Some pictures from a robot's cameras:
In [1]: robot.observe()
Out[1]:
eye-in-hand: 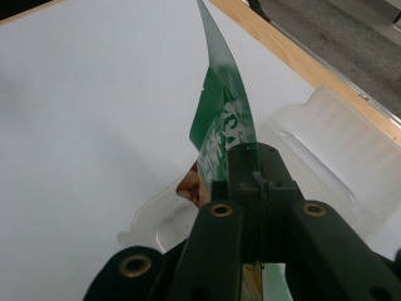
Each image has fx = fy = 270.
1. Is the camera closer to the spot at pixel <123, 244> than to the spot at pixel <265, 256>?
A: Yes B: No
B
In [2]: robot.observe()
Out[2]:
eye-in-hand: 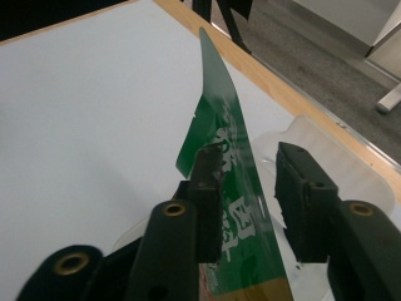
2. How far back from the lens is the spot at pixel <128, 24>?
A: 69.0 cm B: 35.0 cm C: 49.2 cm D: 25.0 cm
C
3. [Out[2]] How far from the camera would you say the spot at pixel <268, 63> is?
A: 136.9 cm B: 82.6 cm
A
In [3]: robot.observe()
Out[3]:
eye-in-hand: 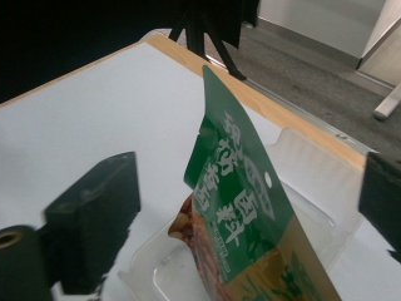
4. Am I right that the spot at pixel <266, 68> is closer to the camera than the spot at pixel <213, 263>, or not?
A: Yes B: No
B
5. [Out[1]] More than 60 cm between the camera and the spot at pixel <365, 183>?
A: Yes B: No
B
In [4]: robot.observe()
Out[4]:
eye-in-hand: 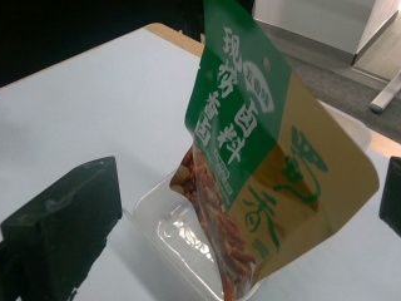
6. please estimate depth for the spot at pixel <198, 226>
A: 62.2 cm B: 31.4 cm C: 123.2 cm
B
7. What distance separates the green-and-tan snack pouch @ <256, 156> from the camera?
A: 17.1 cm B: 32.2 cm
A
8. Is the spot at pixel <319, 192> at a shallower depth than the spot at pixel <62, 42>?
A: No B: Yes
B
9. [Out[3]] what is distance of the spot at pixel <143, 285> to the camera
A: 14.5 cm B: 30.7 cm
B
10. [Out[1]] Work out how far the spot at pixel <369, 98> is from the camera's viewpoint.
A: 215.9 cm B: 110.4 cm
B
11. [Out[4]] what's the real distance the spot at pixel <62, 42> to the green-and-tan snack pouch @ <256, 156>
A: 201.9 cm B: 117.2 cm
B
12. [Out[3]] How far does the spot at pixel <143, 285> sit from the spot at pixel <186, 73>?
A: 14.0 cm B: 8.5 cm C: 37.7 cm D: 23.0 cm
C
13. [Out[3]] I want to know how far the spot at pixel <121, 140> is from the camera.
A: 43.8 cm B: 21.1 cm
A
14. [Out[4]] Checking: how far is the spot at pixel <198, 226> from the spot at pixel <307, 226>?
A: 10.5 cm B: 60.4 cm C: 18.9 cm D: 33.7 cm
C
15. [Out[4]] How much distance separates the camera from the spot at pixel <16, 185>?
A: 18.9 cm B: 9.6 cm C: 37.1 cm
C
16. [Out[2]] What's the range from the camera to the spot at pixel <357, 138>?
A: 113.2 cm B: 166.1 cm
A
